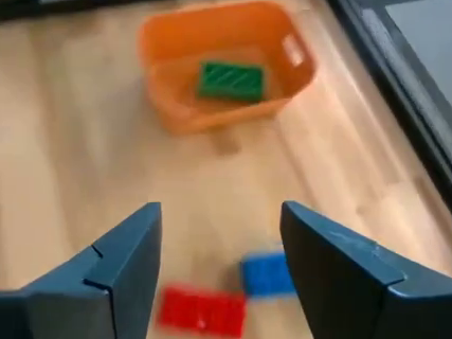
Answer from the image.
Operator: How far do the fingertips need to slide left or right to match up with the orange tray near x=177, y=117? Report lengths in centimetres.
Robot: Compared with the fingertips, the orange tray near x=177, y=117 sits off to the side by 2.9 cm to the left.
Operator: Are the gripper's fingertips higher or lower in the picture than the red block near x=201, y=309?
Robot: The gripper's fingertips are higher in the picture.
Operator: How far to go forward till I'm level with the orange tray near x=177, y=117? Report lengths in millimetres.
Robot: The axial distance from the jaws to the orange tray near x=177, y=117 is 205 mm.
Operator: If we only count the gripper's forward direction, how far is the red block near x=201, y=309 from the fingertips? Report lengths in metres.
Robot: The approach-axis offset between the TCP and the red block near x=201, y=309 is 0.105 m.
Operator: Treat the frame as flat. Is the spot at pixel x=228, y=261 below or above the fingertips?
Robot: The spot at pixel x=228, y=261 appears below the fingertips in the frame.
